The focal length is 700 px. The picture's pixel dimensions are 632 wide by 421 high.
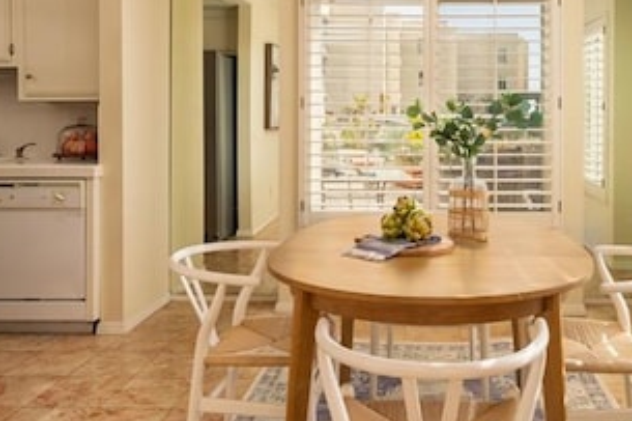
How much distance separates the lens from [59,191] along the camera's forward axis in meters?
4.33

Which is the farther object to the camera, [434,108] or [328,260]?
[434,108]

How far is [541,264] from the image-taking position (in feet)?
6.88

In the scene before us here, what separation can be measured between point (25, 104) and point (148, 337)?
5.99 feet

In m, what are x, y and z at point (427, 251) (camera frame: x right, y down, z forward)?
(0.38, 0.14, 2.32)

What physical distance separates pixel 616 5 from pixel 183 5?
10.8ft

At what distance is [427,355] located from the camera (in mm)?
3769

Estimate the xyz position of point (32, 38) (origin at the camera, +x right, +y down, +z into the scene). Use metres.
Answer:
(-1.73, -1.09, 4.66)

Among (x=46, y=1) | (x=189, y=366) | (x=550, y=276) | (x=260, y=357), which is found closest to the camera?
(x=550, y=276)

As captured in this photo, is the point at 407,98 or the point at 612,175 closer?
the point at 407,98

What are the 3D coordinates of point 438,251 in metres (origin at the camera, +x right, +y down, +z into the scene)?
(0.41, 0.14, 2.33)

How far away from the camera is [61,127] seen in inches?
196

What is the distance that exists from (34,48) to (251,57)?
2780 mm

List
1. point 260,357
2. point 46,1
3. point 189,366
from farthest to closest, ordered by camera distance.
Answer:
point 46,1, point 189,366, point 260,357

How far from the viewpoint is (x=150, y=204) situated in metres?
4.84

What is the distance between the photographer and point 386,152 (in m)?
4.43

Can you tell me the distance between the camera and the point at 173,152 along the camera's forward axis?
205 inches

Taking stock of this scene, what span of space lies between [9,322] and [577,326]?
3.38 m

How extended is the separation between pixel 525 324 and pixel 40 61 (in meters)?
3.48

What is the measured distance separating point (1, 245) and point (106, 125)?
0.90 m

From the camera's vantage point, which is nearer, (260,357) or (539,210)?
(260,357)

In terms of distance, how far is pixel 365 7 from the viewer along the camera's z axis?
434 centimetres

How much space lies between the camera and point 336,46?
4.40 m
